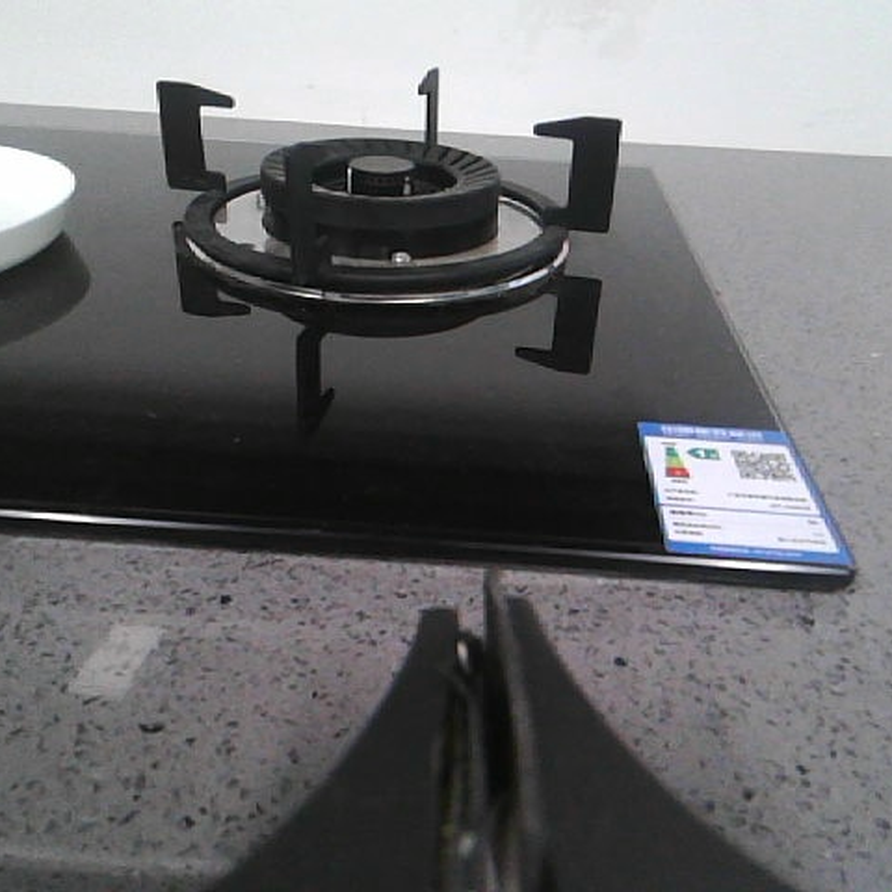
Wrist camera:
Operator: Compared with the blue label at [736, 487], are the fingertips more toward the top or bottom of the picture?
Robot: The fingertips are closer to the bottom edge than the blue label at [736, 487].
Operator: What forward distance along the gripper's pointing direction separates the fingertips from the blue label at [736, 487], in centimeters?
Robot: Around 13.8 cm to go.
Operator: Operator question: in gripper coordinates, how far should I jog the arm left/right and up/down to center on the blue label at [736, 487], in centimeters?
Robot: Move the gripper 7.3 cm right and 3.7 cm down.
